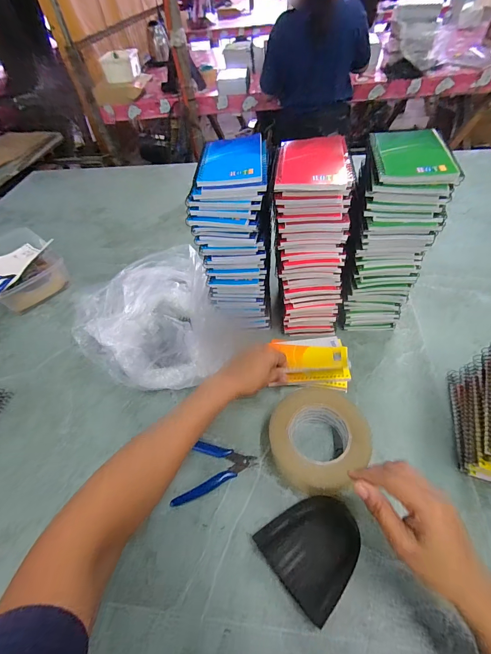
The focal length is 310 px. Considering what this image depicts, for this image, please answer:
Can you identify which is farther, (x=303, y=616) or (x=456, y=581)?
(x=303, y=616)

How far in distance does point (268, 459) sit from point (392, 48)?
2.37 metres

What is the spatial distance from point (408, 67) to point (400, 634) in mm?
2301

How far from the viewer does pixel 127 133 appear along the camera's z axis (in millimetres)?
1852

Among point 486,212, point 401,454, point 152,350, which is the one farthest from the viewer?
point 486,212

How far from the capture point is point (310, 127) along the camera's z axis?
4.922 feet

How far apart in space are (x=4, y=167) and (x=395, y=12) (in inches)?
89.02

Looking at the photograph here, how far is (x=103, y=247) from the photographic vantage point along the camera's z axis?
0.83 metres

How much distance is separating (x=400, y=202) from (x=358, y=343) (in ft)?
0.81

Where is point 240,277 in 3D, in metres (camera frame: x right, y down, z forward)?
(-0.007, -0.080, 0.489)

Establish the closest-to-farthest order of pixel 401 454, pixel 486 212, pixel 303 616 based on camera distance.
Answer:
1. pixel 303 616
2. pixel 401 454
3. pixel 486 212

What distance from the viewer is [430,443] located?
41.9 centimetres

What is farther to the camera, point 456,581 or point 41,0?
point 41,0

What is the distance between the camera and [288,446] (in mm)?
396

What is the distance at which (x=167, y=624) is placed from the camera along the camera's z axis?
340mm

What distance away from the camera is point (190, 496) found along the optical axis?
0.41 m

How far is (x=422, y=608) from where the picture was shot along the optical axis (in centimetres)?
32.3

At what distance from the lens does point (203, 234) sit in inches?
17.05

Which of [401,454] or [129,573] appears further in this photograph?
[401,454]

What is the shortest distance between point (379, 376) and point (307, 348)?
12.2 cm

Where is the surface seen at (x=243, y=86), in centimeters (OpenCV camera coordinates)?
(-1.2, -131.5, 166.5)

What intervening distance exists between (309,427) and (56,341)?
0.51 m

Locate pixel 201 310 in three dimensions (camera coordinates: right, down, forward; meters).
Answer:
(-0.076, -0.029, 0.535)
